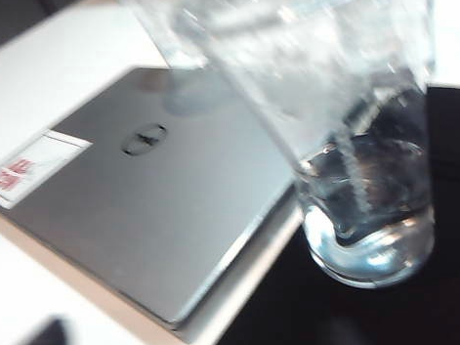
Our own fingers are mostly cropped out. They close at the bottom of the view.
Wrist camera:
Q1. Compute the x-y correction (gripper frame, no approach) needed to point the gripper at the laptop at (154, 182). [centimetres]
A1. left: 6.1 centimetres / down: 10.7 centimetres

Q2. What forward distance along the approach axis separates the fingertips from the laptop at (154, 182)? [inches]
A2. 8.3 inches

